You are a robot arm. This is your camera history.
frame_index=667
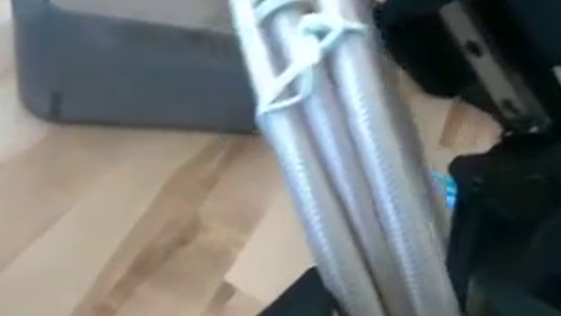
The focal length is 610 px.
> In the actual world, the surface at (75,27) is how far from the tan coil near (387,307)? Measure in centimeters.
approx. 29.4 cm
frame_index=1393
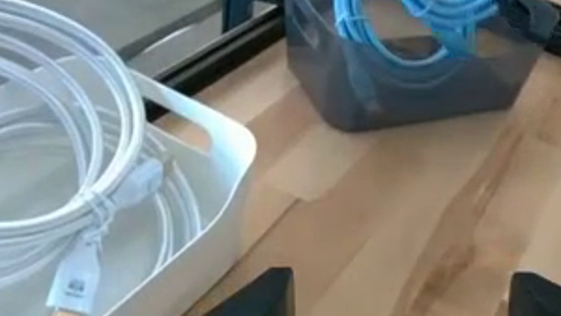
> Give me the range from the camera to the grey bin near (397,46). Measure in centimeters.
approx. 45.1 cm
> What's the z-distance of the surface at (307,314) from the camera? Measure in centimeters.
approx. 33.7 cm
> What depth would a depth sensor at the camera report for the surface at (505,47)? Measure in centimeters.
approx. 48.7 cm
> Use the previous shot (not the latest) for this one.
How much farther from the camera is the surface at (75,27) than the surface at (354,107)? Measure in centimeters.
approx. 24.9 cm
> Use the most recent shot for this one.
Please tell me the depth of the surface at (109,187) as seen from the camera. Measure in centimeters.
approx. 32.6 cm
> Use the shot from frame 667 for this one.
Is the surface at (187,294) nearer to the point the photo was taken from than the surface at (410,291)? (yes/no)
no
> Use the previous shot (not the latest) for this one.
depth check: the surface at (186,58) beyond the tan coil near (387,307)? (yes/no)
yes
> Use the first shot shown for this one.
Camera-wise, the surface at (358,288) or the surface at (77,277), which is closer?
the surface at (358,288)
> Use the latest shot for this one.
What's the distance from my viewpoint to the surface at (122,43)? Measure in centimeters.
approx. 240.7 cm
